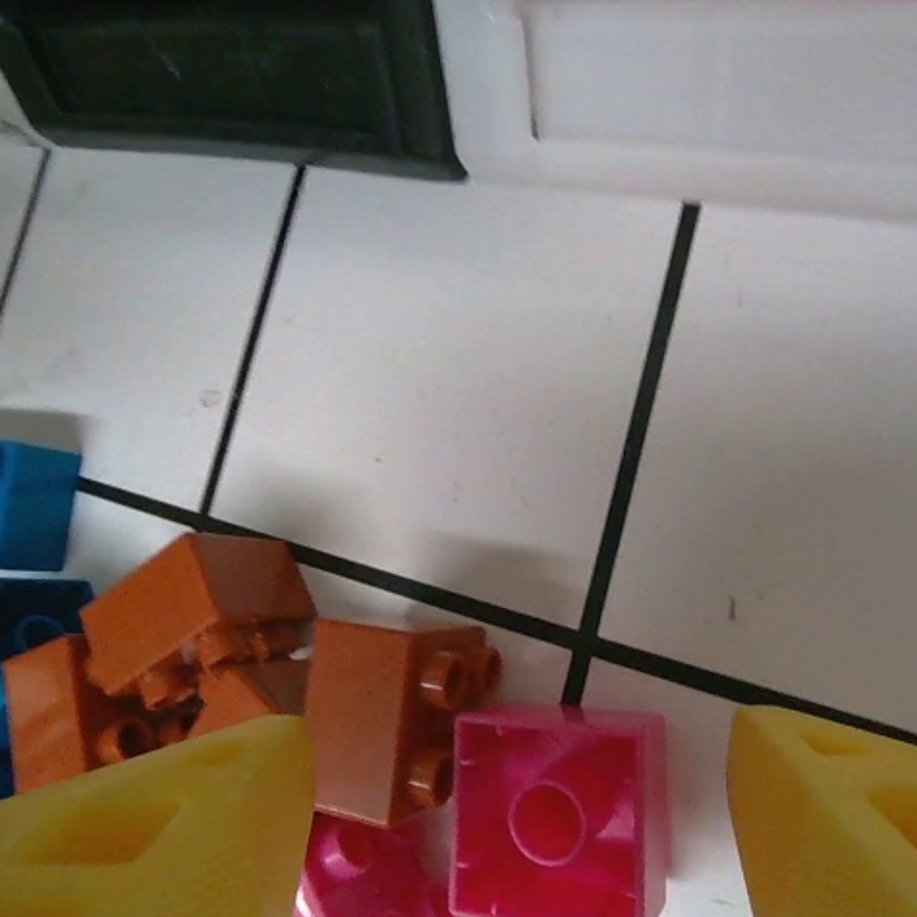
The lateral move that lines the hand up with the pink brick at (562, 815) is 0.8 centimetres right.
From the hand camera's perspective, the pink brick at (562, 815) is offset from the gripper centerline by 3.2 centimetres down.
